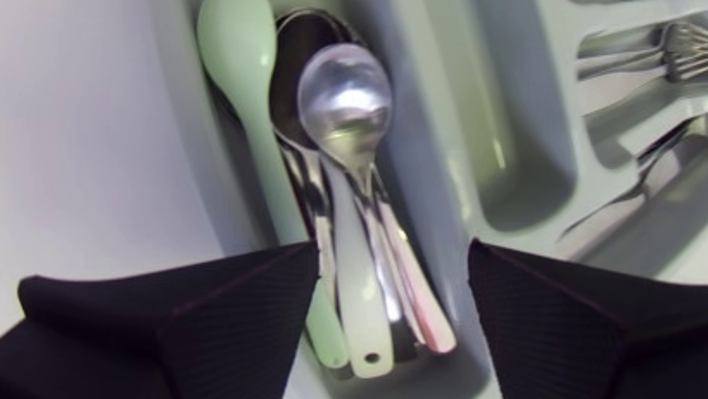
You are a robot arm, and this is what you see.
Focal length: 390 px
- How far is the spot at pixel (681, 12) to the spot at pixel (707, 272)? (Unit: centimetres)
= 27.0
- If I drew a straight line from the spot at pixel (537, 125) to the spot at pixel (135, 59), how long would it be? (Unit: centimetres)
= 14.5
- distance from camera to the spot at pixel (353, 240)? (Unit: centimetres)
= 13.3
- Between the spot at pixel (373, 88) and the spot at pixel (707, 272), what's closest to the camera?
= spot at pixel (373, 88)
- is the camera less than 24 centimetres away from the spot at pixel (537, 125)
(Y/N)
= Y
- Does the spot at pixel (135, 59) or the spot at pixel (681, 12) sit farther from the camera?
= spot at pixel (681, 12)
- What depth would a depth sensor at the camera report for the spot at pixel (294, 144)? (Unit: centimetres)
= 11.8
